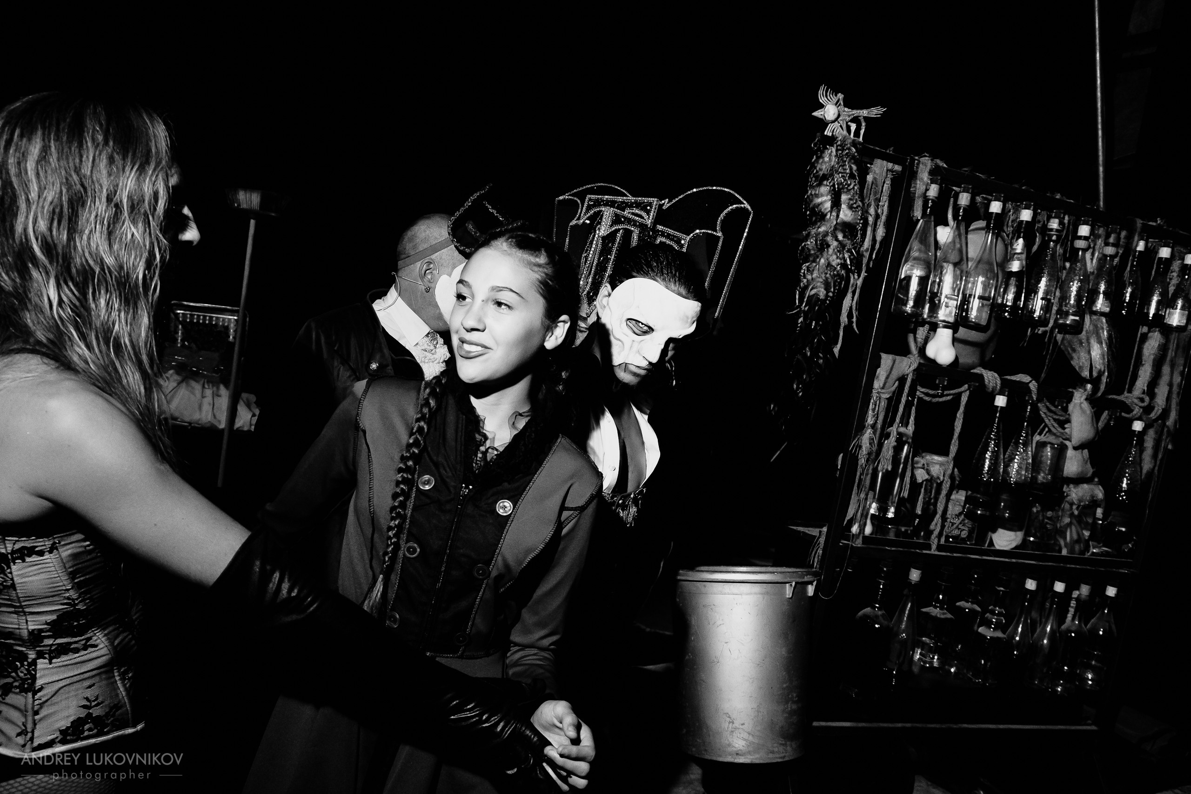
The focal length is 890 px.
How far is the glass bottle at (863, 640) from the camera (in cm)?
213.9
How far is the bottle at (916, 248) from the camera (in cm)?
206.0
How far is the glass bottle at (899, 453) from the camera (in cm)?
209.1
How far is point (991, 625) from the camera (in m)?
2.25
